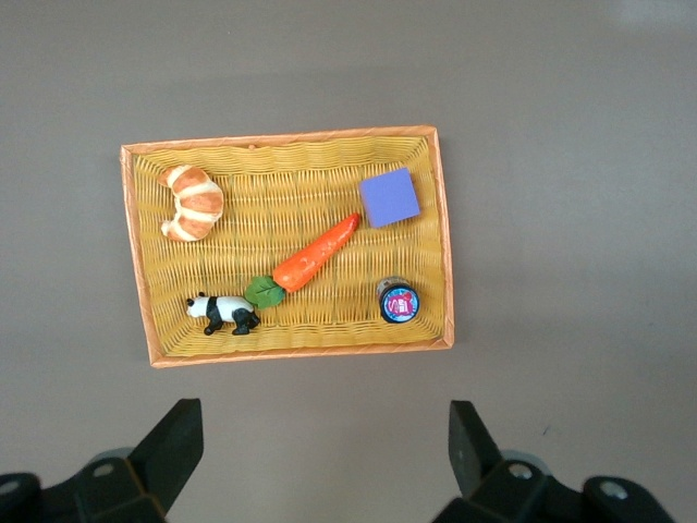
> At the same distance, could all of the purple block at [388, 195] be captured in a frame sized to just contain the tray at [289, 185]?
yes
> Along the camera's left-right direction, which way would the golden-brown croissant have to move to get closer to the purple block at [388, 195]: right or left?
right
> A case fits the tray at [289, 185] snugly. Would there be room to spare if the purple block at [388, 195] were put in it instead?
yes
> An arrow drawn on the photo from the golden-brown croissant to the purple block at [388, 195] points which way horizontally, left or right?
right
